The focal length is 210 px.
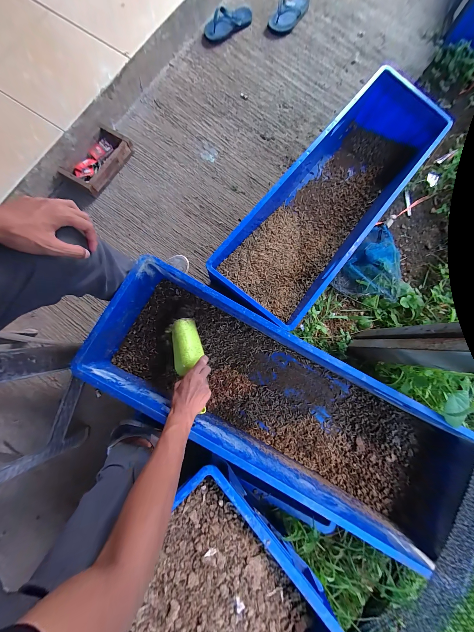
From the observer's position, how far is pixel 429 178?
95.5cm

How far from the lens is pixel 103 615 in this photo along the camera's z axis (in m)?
0.201

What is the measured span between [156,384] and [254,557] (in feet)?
1.529

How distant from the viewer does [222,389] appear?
25.51 inches

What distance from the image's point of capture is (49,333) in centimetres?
81.2

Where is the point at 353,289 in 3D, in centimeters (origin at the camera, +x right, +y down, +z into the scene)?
(46.0, -10.6, 82.0)

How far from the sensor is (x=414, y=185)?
96.1 cm

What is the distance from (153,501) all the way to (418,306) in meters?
0.971

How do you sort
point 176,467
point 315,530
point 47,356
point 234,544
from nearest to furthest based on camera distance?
1. point 176,467
2. point 234,544
3. point 47,356
4. point 315,530

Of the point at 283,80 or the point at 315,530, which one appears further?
the point at 283,80

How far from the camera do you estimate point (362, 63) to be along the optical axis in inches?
40.77

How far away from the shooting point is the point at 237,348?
0.671 m

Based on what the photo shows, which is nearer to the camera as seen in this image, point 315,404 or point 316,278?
point 315,404

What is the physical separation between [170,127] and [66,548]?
133.7 cm

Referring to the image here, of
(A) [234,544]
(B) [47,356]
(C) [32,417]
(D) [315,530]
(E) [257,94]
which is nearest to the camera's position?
(A) [234,544]

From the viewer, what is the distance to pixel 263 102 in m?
0.980

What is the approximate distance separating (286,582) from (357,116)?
1.633 metres

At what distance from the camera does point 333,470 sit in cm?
63.5

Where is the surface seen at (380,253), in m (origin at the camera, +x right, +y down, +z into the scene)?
(0.558, -0.243, 0.807)

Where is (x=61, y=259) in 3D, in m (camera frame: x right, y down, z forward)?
(-0.279, -0.089, 0.331)

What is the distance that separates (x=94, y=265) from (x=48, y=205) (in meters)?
0.118

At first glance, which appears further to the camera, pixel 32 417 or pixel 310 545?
pixel 32 417

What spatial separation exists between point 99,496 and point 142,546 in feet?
0.627
